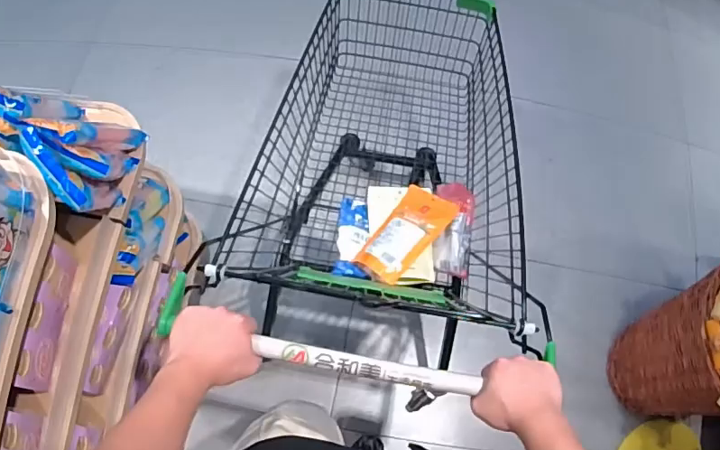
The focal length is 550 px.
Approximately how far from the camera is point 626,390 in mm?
1539

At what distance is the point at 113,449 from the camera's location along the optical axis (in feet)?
1.479

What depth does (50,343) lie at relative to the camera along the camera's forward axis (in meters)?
0.825

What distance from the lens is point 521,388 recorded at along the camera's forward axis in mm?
630

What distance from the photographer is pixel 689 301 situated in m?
1.187

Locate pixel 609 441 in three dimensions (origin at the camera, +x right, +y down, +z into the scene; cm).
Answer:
(82.1, 68.6, 155.9)

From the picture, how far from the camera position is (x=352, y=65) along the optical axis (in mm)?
1291

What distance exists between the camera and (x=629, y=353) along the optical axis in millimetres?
1537

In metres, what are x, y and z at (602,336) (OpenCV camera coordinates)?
(0.810, 0.359, 1.679)

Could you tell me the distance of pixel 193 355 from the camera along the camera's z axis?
2.025ft

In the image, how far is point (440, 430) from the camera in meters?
1.613
